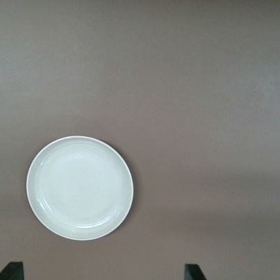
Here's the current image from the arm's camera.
Input: Which side of the fingers is the beige plate @ (x=80, y=187) on, and how far over?
Output: 7.0 cm left
Input: Guess how far the beige plate @ (x=80, y=187) is from the lens.
Output: 52.3 cm
